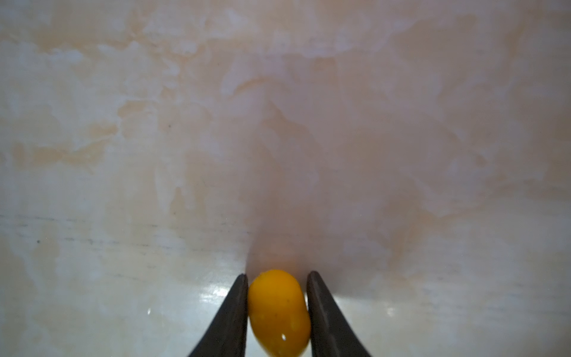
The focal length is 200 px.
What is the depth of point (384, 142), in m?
0.087
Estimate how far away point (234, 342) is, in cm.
6.8
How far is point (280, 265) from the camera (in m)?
0.097
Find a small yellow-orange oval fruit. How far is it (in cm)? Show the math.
Location: (278, 313)
Edge pixels: (250, 321), (306, 307)
Span in the image = sqrt((306 - 250)^2 + (321 - 307)^2) = 58 px
Physical span ≈ 2.3 cm
Distance = focal length * physical span / span in the image = 200 * 2.3 / 58 = 7.9 cm
